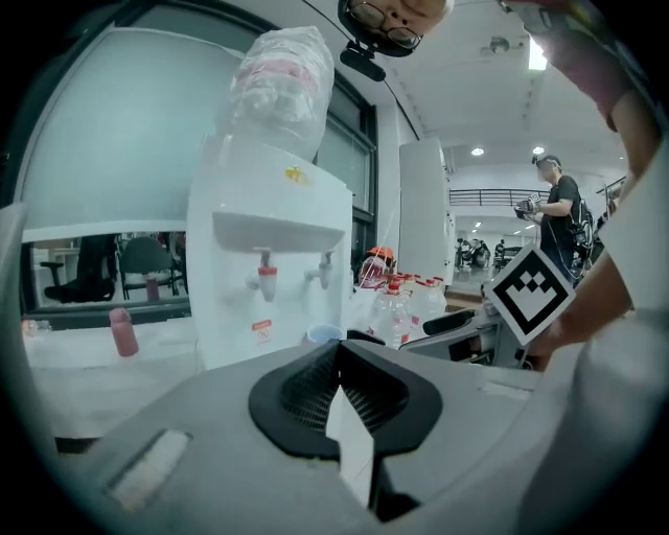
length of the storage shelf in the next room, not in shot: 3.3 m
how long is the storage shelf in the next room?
the storage shelf in the next room is 3.3 m long.
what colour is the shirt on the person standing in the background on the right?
the person's shirt is black.
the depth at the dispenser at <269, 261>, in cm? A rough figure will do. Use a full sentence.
The dispenser at <269, 261> lies at roughly 19 cm from the camera.
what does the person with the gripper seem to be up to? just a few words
getting water from a dispenser
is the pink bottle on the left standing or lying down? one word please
standing
